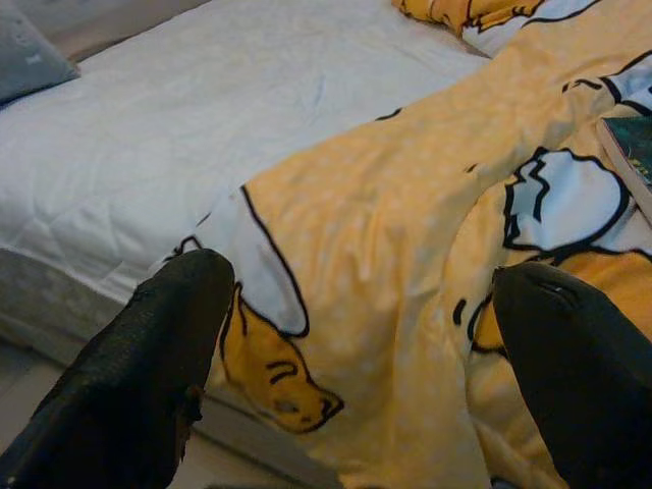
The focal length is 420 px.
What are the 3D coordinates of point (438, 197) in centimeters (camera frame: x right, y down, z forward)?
(8.8, -4.0, 33.6)

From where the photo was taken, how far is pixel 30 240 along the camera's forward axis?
22.86 inches

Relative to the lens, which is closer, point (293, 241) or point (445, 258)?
point (445, 258)

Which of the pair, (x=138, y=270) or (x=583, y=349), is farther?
(x=138, y=270)

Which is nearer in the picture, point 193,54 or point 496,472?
point 496,472

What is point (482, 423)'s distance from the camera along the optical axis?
303 mm

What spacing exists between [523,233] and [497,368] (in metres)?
0.098

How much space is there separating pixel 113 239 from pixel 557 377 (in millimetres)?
509

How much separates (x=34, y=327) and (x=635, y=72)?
3.409ft

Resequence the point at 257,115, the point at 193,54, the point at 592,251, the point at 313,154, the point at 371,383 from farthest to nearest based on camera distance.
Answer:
the point at 193,54 > the point at 257,115 > the point at 313,154 > the point at 371,383 > the point at 592,251

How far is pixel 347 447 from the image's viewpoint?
391 mm

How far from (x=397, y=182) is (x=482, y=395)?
187 mm

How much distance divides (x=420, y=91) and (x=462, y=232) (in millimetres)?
293

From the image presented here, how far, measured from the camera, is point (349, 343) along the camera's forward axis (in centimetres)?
32.6

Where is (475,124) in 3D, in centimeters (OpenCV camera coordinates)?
(14.3, -12.0, 40.8)

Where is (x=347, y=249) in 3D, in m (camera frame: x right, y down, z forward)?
(0.015, 0.003, 0.343)

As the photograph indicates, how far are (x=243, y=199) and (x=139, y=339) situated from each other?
0.370 m

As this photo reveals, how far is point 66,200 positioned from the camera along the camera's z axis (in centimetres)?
55.3

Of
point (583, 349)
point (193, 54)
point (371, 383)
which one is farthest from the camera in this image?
point (193, 54)

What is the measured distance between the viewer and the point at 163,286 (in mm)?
76

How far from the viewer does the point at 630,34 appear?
0.397 metres

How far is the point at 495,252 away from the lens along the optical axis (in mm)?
297

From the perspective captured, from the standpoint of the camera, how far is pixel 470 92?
46.7cm
